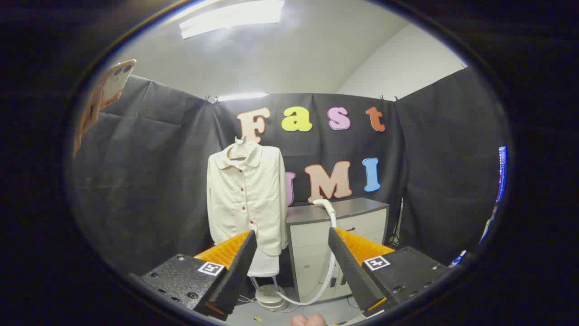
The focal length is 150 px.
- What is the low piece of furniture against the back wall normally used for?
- Storing things
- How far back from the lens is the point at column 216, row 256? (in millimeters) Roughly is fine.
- Approx. 86 millimetres
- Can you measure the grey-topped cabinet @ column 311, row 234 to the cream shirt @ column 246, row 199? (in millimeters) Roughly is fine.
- Approx. 352 millimetres
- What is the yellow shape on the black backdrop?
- A letter "a"
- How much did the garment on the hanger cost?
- The photo doesn't show its price, so I can't tell.
